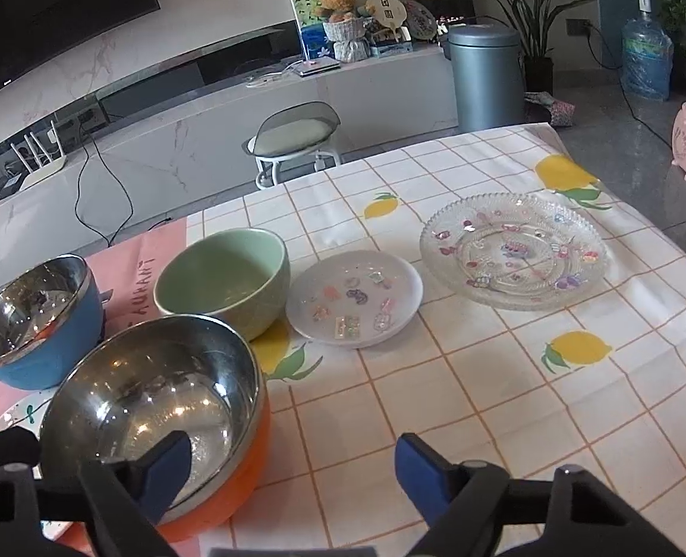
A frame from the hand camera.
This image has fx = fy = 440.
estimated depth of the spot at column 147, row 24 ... 50 inches
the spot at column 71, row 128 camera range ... 53 inches
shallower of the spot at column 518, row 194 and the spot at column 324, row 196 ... the spot at column 518, row 194
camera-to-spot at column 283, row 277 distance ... 11 inches
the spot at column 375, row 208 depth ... 16 inches
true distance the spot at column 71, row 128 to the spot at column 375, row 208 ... 57 inches
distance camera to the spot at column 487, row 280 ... 12 inches
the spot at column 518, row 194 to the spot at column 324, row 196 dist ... 8 inches
